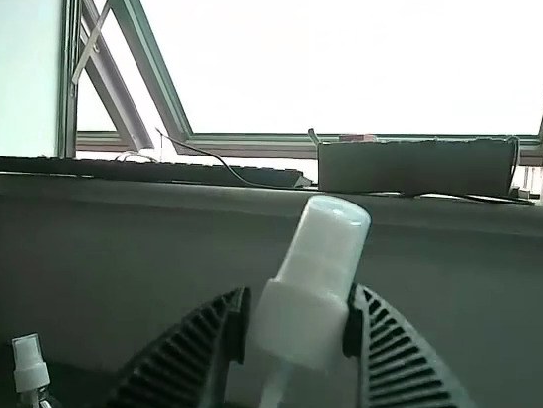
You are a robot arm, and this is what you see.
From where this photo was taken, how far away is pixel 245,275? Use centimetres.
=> Along the camera's viewing axis, pixel 245,275 is 53.1 cm out.
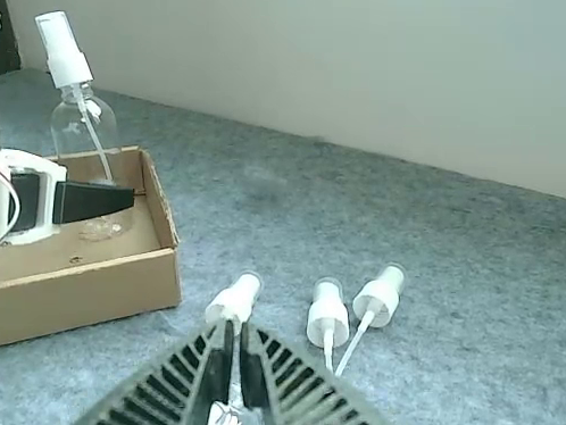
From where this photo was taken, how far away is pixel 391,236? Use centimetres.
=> Along the camera's viewing axis, pixel 391,236 is 37.5 cm out.
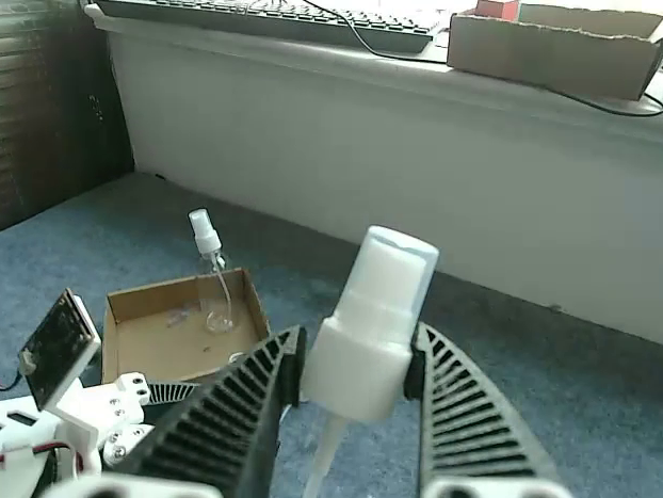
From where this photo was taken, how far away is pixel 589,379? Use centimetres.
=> Along the camera's viewing axis, pixel 589,379 is 49.6 cm out.
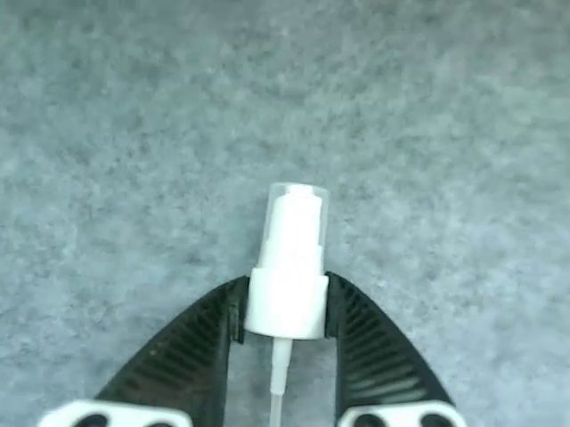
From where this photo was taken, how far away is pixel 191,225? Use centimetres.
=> Along the camera's viewing axis, pixel 191,225 is 12.6 cm out.
